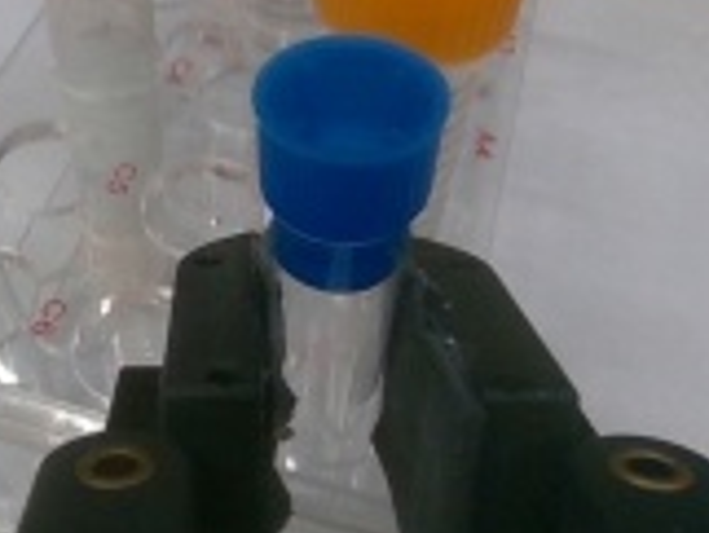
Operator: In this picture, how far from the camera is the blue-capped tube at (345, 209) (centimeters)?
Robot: It's roughly 6.9 centimeters from the lens.
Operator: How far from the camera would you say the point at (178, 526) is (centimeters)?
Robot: The camera is 6.2 centimeters from the point at (178, 526).
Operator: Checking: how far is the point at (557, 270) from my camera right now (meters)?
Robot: Around 0.225 meters.
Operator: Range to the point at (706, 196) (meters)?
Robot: I'd estimate 0.245 meters.
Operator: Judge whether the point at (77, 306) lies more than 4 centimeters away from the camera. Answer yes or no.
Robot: yes
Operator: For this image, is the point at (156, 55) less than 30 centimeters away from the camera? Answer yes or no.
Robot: yes
